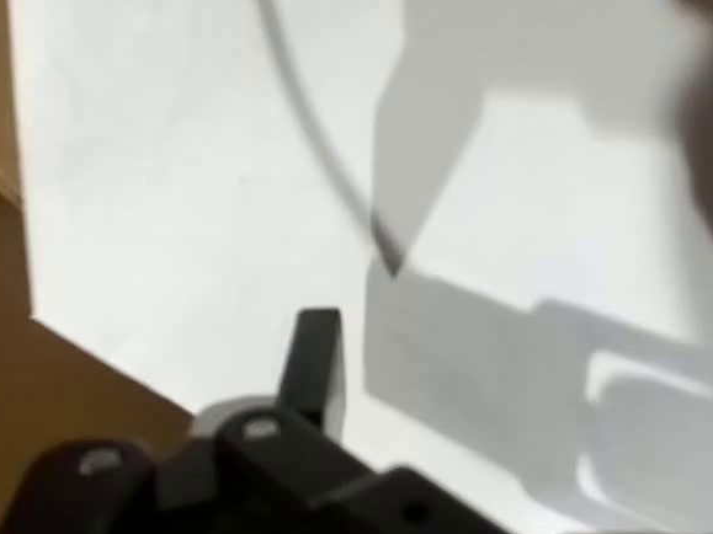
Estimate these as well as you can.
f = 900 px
The z-distance from the camera to the point at (16,518) is 10.1 cm.
The camera sees the point at (580,292) at a depth of 14.3 cm.
The picture puts the point at (74,96) at a depth of 21.5 cm.
Between the point at (140,170) and the point at (521,187), the one more in the foreground is the point at (521,187).
The picture puts the point at (466,188) at a depth of 15.0 cm.
